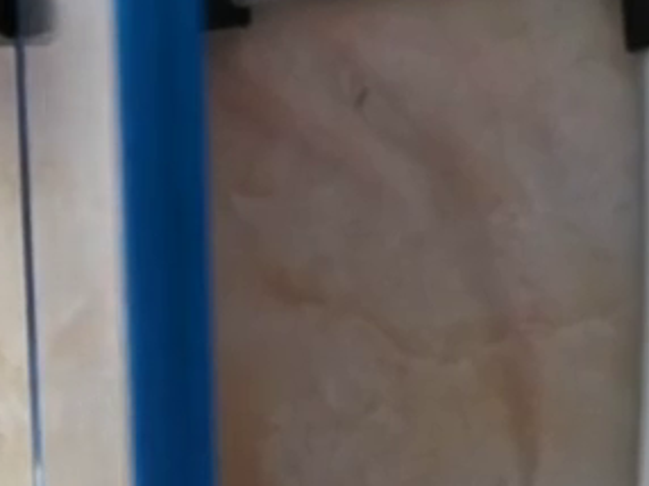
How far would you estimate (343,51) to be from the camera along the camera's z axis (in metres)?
0.24

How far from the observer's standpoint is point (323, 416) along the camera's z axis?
25.8cm

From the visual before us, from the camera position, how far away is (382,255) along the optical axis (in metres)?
0.24

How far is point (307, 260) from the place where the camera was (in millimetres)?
256

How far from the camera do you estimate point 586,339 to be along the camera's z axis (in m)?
0.22

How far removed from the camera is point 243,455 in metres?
0.28

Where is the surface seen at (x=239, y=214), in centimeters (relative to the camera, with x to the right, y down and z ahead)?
(-2.0, -0.7, 26.7)

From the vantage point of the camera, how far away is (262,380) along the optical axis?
26.9cm

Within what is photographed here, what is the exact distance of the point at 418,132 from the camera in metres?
0.23

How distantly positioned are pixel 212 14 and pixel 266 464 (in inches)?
4.13

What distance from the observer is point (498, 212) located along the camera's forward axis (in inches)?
8.90

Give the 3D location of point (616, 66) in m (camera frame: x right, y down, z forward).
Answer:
(0.053, -0.031, 0.207)

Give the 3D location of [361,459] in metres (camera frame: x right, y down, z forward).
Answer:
(0.008, 0.047, 0.253)

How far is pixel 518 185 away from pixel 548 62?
0.079ft

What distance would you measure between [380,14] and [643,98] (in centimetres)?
6.0

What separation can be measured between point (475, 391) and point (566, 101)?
0.199ft

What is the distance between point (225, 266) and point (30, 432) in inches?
3.82
